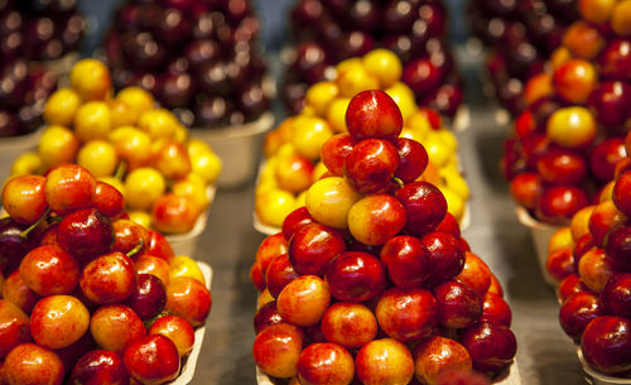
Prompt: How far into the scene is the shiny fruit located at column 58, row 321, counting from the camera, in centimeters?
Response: 48.5 centimeters

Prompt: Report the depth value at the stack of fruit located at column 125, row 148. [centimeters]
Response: 62.8 centimeters

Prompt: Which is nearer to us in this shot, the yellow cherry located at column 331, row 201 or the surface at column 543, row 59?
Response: The yellow cherry located at column 331, row 201

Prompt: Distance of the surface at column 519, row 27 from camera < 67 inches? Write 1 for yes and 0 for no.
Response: 1

